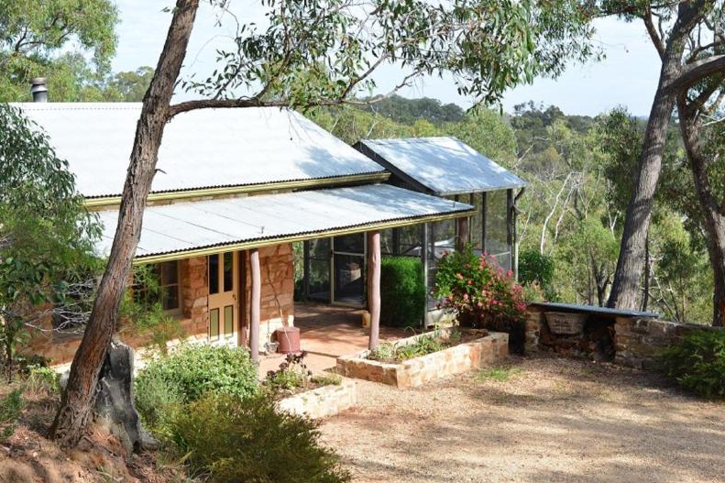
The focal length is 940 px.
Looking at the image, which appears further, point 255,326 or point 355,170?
point 355,170

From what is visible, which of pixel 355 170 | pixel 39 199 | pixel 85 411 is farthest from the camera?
pixel 355 170

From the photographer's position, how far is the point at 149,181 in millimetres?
7455

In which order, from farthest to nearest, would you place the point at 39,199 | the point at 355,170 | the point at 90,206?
the point at 355,170, the point at 90,206, the point at 39,199

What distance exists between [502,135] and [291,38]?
117ft

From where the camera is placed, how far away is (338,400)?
1215 centimetres

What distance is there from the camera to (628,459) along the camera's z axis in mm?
10342

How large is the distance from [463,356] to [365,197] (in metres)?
3.46

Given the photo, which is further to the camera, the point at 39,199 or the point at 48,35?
the point at 48,35

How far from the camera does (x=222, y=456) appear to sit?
7.64 metres

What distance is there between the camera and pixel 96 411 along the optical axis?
766cm

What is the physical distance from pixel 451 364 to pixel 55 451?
8324mm

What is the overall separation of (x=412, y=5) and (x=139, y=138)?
105 inches

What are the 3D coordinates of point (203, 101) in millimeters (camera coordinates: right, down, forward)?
(-1241, -1097, 7380)

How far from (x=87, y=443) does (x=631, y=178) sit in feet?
63.7

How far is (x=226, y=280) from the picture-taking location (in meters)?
14.8

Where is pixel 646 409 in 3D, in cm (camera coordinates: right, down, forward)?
(388, 229, 1273)

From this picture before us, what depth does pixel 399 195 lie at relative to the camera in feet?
55.9

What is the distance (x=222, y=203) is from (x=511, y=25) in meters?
7.33

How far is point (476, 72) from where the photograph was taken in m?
8.25

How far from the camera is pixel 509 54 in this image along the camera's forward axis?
26.2 feet

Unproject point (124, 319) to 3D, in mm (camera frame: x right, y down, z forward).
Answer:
(-2776, 908, 10916)

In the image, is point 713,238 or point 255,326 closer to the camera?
point 255,326
